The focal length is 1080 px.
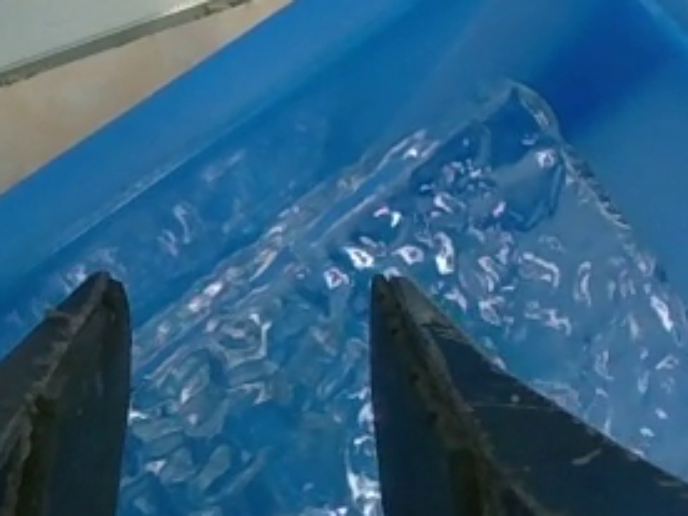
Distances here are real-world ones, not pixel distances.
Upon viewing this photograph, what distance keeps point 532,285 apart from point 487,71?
39 millimetres

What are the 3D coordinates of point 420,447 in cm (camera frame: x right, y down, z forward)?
(0.7, 1.7, 10.1)

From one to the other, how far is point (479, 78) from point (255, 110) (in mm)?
56

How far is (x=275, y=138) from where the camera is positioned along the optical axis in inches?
6.50

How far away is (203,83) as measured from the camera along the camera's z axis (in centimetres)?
15.5

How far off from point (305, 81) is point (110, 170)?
33 mm

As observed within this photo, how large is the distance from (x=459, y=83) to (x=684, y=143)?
0.130ft

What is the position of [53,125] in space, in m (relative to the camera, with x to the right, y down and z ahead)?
(-0.073, -0.033, 0.263)

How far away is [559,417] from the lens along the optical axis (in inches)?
3.92

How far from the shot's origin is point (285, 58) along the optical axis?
0.16m

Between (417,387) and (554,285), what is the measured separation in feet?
0.30

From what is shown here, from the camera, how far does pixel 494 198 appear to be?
195 mm

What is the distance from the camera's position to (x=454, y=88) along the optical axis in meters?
0.19

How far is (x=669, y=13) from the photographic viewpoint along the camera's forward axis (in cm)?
17.9

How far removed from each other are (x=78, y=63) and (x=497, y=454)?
20.9cm

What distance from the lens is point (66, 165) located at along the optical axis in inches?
5.77

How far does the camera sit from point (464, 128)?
0.20m

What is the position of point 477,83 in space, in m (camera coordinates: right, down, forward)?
(0.024, -0.032, 0.198)
